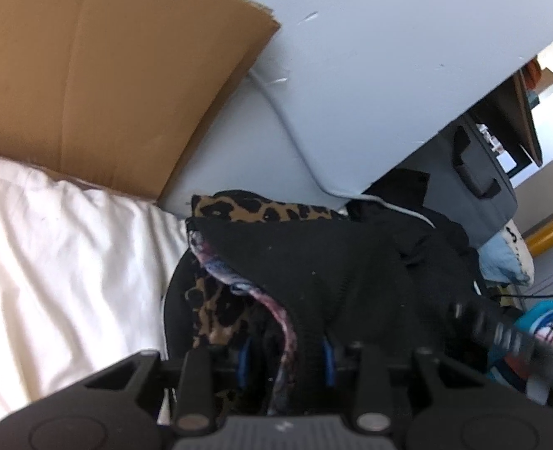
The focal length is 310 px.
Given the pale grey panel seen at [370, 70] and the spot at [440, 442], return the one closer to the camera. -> The spot at [440, 442].
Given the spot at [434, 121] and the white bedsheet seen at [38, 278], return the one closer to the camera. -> The white bedsheet seen at [38, 278].
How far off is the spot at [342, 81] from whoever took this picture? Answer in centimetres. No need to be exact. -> About 24 cm.
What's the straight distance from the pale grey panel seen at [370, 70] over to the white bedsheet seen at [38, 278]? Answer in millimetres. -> About 310 mm.
